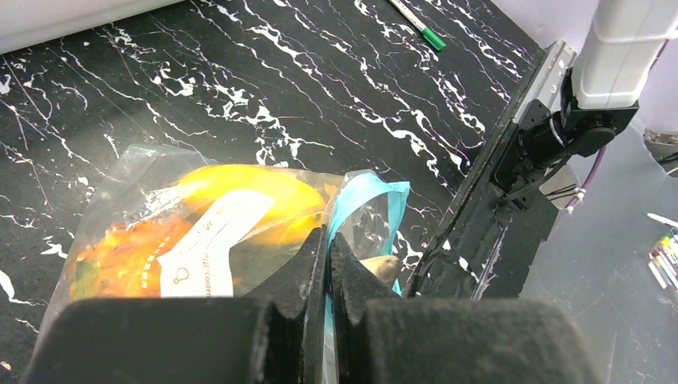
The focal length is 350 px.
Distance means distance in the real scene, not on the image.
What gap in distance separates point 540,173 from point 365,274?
19.63 inches

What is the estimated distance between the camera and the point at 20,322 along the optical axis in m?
0.256

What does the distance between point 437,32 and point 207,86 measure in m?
0.368

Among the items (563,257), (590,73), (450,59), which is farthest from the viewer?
(450,59)

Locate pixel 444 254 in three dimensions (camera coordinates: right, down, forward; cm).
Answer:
(13.2, 7.0, 40.8)

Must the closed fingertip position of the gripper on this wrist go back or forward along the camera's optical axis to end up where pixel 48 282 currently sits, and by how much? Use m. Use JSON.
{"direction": "forward", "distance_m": 0.120}

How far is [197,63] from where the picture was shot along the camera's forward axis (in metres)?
0.377

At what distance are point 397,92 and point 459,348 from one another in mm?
466

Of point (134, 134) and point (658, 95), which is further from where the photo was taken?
point (658, 95)

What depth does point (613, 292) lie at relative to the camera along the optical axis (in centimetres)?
48.6

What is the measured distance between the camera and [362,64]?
46.0cm

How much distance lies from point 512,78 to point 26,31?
0.625m

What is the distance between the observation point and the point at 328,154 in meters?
0.396

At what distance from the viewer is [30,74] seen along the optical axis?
0.314 meters

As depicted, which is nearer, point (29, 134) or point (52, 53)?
point (29, 134)

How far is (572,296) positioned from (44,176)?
23.95 inches

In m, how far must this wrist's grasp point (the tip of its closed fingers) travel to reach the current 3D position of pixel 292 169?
0.234

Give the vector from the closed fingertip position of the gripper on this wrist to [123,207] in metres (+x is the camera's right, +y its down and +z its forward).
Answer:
(-0.182, -0.008, 0.153)

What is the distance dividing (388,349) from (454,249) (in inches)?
16.25

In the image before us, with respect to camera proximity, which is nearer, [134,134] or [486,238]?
[134,134]

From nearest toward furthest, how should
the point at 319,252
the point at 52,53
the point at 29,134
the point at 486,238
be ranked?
1. the point at 319,252
2. the point at 29,134
3. the point at 52,53
4. the point at 486,238

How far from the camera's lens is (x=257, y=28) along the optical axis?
0.419 metres

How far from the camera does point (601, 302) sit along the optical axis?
0.471 meters

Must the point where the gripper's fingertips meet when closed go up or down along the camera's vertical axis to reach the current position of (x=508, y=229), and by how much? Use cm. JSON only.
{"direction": "down", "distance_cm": 2.6}

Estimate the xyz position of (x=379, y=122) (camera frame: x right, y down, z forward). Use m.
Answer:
(0.059, -0.093, 0.438)

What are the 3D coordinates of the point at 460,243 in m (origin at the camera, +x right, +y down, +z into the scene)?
(0.157, 0.059, 0.423)

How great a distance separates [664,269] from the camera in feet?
1.760
